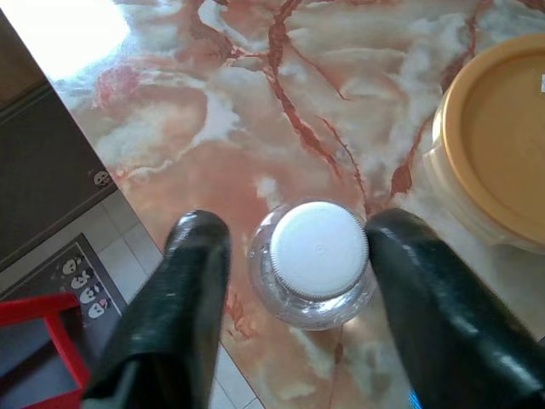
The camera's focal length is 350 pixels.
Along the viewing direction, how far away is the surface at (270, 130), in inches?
10.2 in
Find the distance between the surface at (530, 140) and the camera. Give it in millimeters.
195 mm
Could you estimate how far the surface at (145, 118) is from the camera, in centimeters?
27.2 cm
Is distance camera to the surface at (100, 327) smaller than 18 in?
no
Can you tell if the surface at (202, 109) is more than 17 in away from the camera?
no
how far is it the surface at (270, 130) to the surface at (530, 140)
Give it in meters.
0.161 m
